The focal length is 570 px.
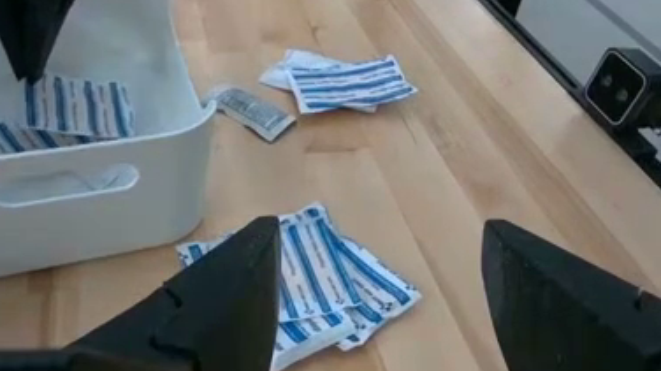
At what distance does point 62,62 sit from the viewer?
384mm

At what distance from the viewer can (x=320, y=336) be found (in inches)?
10.43

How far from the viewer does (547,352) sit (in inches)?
3.22

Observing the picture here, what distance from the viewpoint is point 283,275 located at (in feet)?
0.956

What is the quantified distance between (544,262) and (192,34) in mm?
411

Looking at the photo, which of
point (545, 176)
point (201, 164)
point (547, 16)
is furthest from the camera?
point (547, 16)

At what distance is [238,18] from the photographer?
475mm

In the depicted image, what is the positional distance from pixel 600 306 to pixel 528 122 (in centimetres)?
36.9

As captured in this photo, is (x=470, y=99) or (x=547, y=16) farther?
(x=547, y=16)

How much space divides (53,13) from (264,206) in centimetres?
15.4

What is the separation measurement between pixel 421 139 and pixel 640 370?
0.332 m

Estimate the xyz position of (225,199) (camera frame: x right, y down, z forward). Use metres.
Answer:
(-0.060, 0.008, 0.328)

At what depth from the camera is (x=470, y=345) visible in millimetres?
281

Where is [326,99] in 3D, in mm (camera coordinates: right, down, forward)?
(-3, -60, 393)

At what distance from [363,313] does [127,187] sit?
12.5 cm

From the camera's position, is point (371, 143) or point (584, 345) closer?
point (584, 345)

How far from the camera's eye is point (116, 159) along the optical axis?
23.8 cm

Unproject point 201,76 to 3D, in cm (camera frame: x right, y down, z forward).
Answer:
(-9.4, -8.0, 41.0)

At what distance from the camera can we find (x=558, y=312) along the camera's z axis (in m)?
0.078

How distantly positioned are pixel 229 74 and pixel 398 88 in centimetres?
12.4

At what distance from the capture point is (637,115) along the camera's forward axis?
0.396 meters

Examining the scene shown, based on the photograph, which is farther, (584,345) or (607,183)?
(607,183)

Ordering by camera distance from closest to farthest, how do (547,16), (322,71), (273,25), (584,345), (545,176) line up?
(584,345), (545,176), (322,71), (273,25), (547,16)
